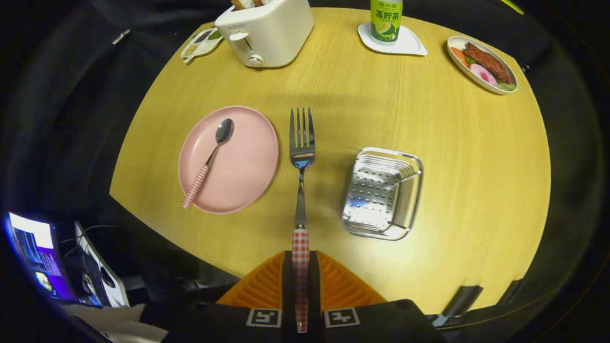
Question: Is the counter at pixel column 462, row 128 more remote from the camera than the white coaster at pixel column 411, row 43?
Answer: No

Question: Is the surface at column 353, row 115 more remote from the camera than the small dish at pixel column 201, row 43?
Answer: No

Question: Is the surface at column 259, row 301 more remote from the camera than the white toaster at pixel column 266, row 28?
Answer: No

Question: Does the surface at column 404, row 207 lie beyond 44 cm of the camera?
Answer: No

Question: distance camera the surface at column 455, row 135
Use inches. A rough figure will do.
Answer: 11

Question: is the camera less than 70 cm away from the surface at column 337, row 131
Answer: Yes

